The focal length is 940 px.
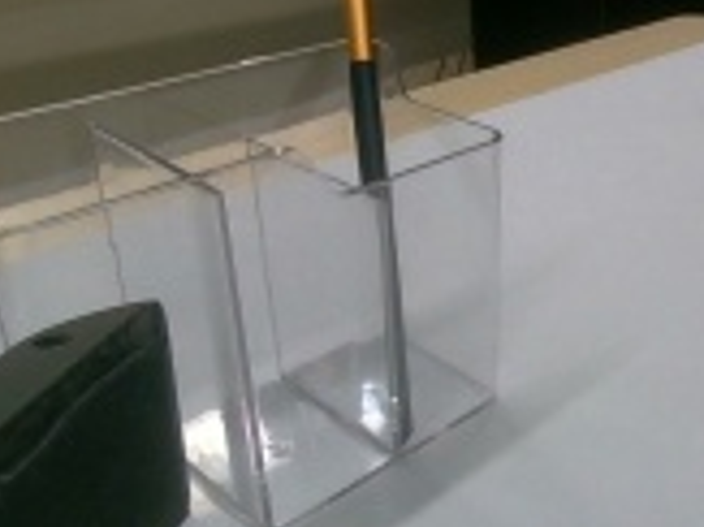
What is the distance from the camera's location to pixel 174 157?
0.26 metres

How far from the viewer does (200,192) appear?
0.20m

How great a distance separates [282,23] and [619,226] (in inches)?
58.18

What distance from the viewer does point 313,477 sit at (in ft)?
0.80

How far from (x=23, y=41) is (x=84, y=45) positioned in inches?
3.55

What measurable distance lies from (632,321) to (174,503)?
0.839ft

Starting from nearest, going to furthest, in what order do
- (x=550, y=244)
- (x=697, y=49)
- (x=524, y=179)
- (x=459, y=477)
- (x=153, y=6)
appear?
(x=459, y=477) → (x=550, y=244) → (x=524, y=179) → (x=697, y=49) → (x=153, y=6)

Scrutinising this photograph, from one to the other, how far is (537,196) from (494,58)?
1.20 metres

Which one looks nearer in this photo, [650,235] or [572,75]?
[650,235]

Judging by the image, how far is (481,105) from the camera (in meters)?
0.58

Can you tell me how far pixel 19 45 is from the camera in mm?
1506

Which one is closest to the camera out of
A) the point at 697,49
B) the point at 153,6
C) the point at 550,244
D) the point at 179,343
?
the point at 179,343

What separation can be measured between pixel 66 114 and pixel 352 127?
0.269 ft

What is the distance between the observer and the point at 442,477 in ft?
0.85

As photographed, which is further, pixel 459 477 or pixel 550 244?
pixel 550 244

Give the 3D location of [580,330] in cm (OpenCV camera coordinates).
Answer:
(7.9, 2.3, 31.6)

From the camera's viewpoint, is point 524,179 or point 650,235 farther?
point 524,179

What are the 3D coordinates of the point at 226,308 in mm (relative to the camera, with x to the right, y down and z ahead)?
(-25, 10, 209)

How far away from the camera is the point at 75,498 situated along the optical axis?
0.07 m

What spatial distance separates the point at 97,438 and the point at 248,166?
0.415 ft

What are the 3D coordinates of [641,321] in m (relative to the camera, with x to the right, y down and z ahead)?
(0.101, 0.020, 0.316)

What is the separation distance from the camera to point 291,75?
271 mm

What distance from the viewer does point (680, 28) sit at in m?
0.72
